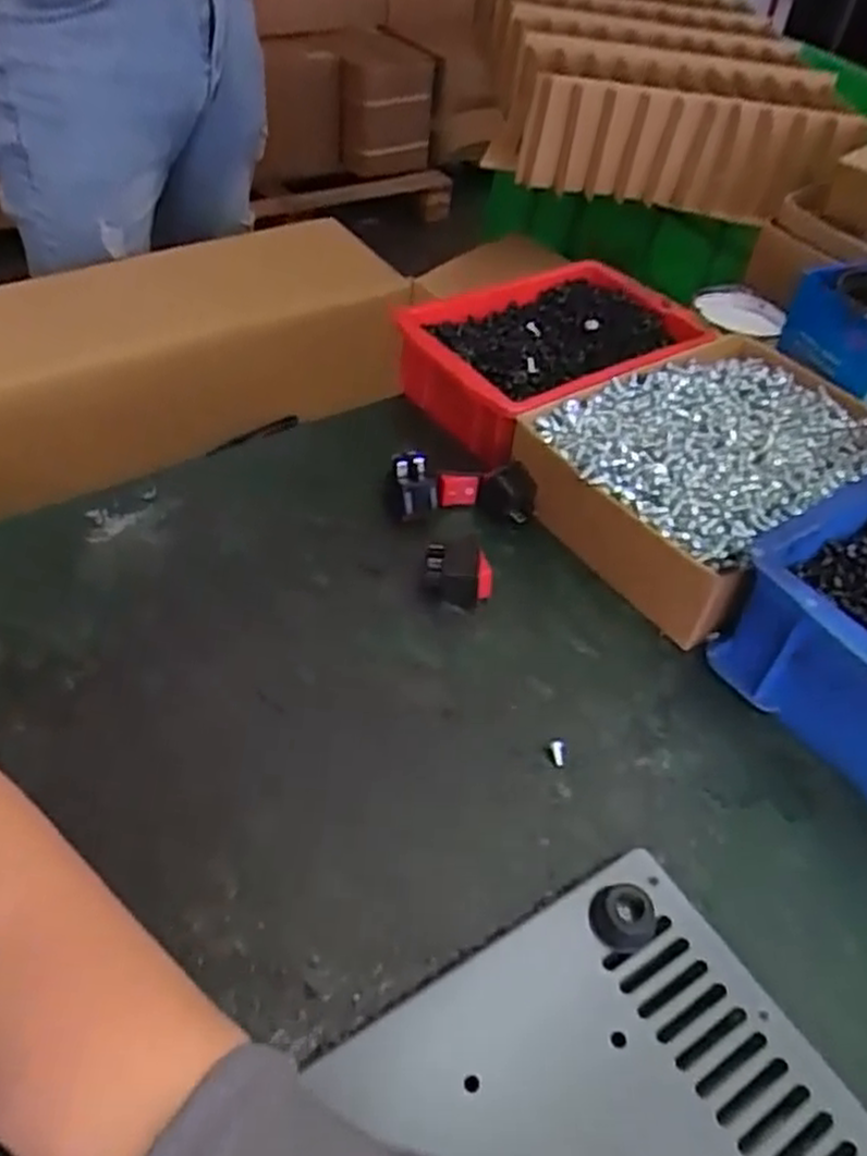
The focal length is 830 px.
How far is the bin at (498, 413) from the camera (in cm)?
59.2
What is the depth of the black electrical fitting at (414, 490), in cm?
50.2
